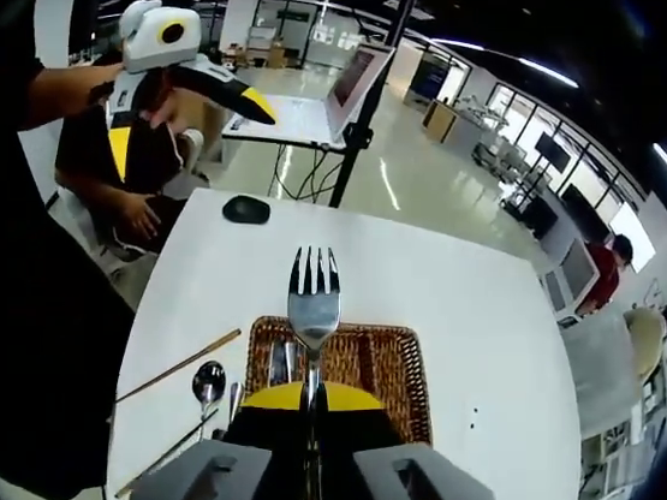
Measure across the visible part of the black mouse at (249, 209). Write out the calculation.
True size ≈ 9.9 cm
Opposite edges: (222, 209), (269, 209)
Apparent size = 269 - 222 = 47 px
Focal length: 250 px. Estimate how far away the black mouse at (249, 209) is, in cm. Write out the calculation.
Depth = focal length * true size / apparent size = 250 * 9.9 / 47 = 52.7 cm
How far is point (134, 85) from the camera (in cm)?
14.6
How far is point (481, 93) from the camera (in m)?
3.859
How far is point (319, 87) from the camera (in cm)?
432.4
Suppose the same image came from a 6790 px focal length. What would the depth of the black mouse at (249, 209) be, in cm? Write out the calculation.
Depth = focal length * true size / apparent size = 6790 * 9.9 / 47 = 1430.2 cm
